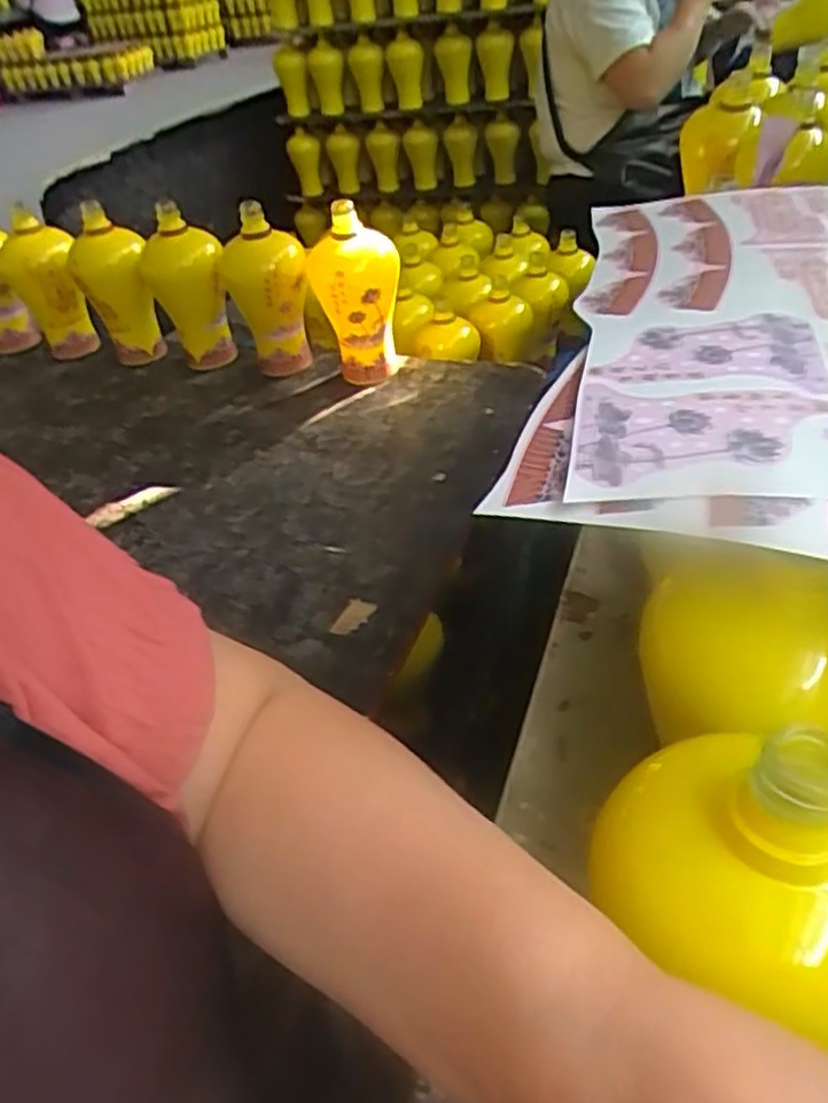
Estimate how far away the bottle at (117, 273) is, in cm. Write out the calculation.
Opposite edges: (95, 200), (130, 366)
Real span ≈ 22.3 cm
Span in pixels = √((130 - 95)² + (366 - 200)²) = 170 px
Focal length ≈ 800 px
Depth = focal length · real span / span in pixels = 800 · 22.3 / 170 = 104.9 cm
